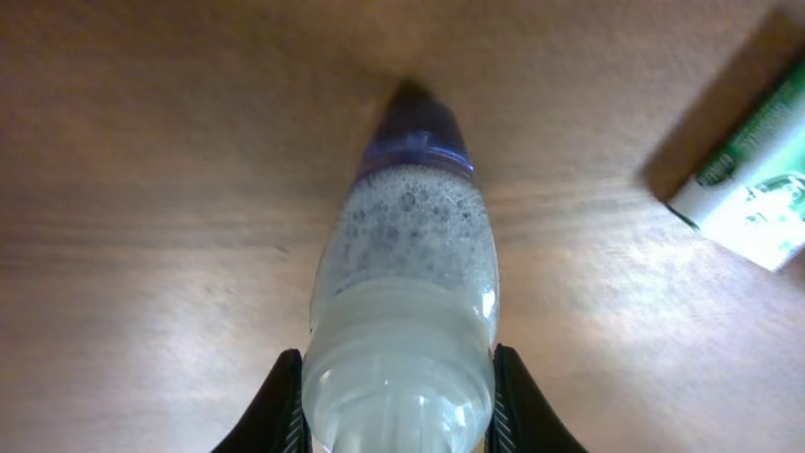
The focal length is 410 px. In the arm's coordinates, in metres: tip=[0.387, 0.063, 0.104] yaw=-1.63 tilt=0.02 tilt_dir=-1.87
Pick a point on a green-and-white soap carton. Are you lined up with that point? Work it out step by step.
Green-and-white soap carton: at (738, 201)
Going straight down, the gripper lands at: (399, 193)
Gap right in the image ≈ 0.146 m
Gap up in the image ≈ 0.007 m
Image right, in the arm's axes = (cos(yaw), sin(yaw)) = (cos(-1.63), sin(-1.63)) = (-0.059, -0.998)
Image up, in the arm's axes = (-sin(yaw), cos(yaw)) = (0.998, -0.059)
Move = gap right × image right + gap up × image up = 0.146 × (-0.059, -0.998) + 0.007 × (0.998, -0.059) = (-0.002, -0.146) m
Goal = tip + move = (0.387, 0.063) + (-0.002, -0.146) = (0.385, -0.083) m
Distance to move = √((-0.002)² + (-0.146)²) = 0.146 m
Lined up (within 0.02 m)? 0.146 ≥ 0.02, so no
